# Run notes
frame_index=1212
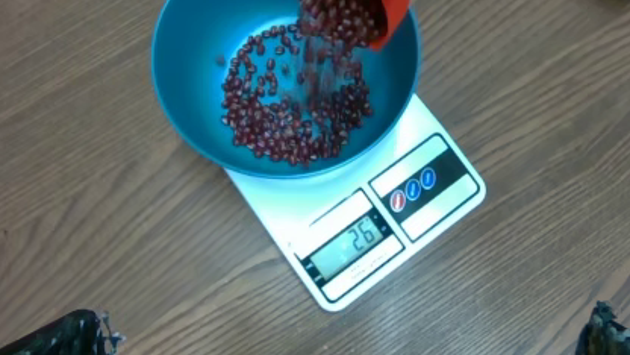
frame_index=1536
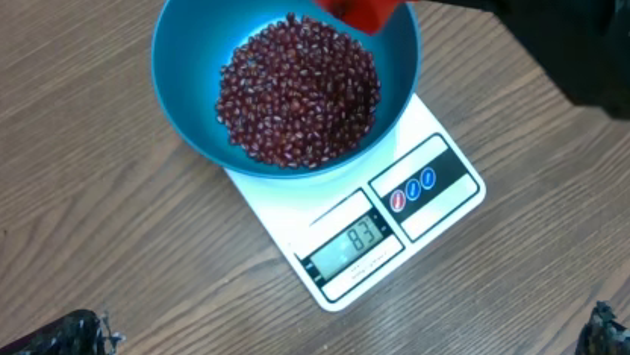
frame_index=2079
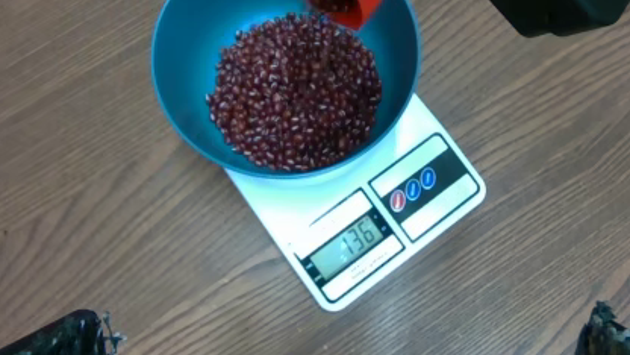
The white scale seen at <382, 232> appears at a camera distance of 35.8cm.
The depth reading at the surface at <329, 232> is 35.8cm.
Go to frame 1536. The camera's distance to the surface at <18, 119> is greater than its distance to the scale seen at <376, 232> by 5.6cm.
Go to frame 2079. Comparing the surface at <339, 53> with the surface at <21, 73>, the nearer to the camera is the surface at <339, 53>.
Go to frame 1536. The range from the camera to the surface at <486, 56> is 40.4cm.
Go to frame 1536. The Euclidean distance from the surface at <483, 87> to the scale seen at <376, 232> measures 15.4cm.
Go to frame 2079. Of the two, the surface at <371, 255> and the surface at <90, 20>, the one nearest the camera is the surface at <371, 255>.
